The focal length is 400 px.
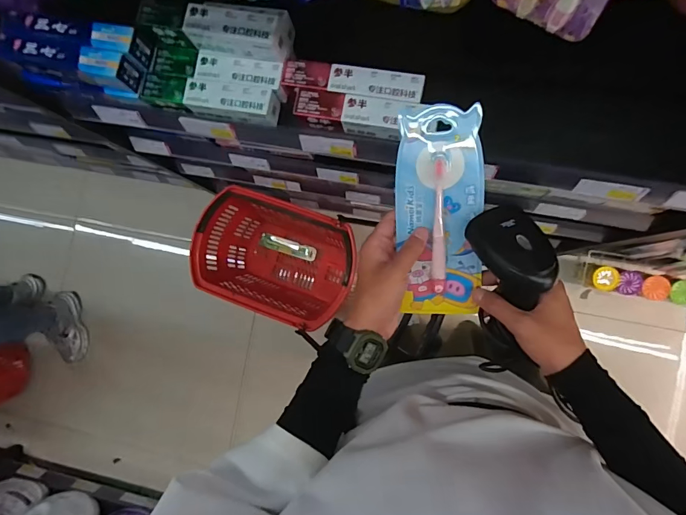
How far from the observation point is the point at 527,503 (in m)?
0.274

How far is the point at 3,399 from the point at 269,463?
63.04 inches

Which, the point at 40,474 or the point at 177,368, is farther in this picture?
the point at 177,368

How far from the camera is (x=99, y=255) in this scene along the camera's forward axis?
1.715 metres

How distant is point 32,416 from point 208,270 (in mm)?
982

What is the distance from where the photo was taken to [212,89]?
0.666 metres

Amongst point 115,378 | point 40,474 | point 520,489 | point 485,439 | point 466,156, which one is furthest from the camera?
point 115,378

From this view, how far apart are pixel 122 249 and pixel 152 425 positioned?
2.487 feet

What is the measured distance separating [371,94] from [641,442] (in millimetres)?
547

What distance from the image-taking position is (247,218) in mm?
1377

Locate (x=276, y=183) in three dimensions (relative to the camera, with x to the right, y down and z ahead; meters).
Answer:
(-0.188, -0.207, 1.137)

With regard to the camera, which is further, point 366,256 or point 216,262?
point 216,262

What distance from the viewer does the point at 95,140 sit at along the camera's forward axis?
1018 mm

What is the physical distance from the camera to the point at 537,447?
363mm

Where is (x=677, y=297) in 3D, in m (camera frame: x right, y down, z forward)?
(0.883, 0.105, 1.066)

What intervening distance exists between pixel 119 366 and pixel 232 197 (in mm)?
936

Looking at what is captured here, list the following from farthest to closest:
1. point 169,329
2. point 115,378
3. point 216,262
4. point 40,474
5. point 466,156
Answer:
point 169,329 → point 115,378 → point 40,474 → point 216,262 → point 466,156

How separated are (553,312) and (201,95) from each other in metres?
0.604

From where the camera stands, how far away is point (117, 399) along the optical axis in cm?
159.7

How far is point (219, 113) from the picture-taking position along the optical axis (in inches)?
27.09

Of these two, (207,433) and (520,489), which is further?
(207,433)

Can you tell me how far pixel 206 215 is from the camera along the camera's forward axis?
1.170m

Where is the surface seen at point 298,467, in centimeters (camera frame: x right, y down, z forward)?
(-4.3, 20.4, 39.3)
